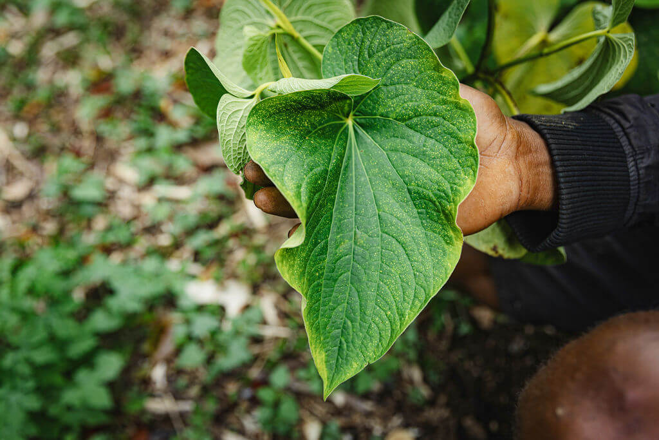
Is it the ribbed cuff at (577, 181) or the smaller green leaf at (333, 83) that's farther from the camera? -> the ribbed cuff
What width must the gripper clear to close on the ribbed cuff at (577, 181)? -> 3.7 in
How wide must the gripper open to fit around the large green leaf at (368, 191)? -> 4.8 in
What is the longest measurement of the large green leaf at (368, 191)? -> 8.0 in
